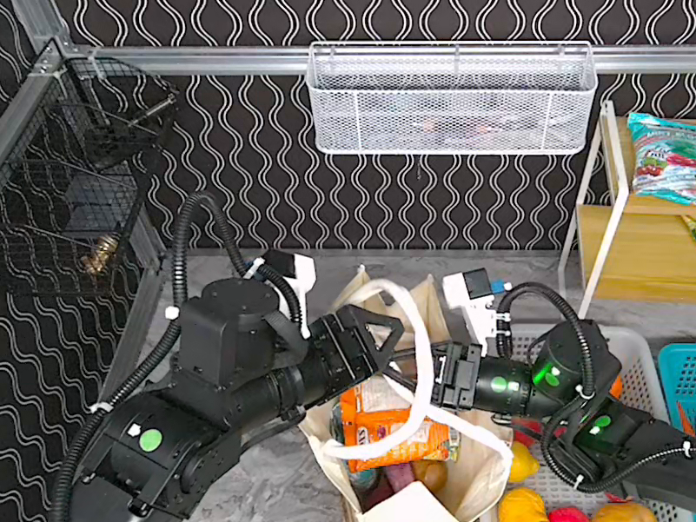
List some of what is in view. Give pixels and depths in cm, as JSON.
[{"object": "brown potato", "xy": [434, 472], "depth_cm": 85.6}, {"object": "yellow bumpy lemon", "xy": [523, 517], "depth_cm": 84.5}, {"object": "green red snack bag", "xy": [685, 164], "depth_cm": 81.9}]
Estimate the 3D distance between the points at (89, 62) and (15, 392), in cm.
47.2
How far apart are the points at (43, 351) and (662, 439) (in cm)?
83.2
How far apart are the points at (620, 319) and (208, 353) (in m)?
0.837
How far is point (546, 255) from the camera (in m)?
1.237
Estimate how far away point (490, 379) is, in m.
0.637
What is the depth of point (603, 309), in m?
1.146
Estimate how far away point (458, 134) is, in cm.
91.3
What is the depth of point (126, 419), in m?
0.451
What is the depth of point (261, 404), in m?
0.518
